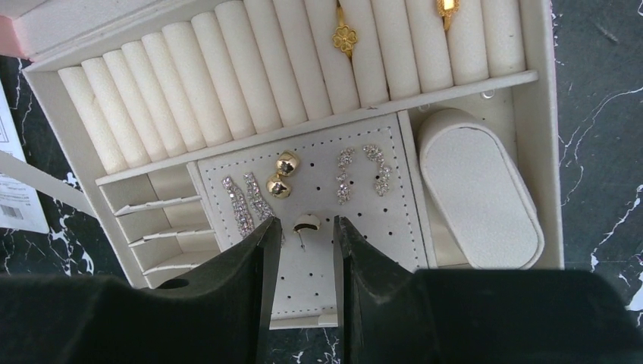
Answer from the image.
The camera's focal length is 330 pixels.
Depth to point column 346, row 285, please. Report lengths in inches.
I'd say 4.1 inches.

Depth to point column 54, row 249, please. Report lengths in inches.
I'd say 12.8 inches.

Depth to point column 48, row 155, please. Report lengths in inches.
I'd say 11.2 inches.

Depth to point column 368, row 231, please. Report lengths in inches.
I'd say 6.2 inches.

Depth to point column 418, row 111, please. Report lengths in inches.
I'd say 5.8 inches.

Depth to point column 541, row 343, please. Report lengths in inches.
I'd say 1.2 inches.

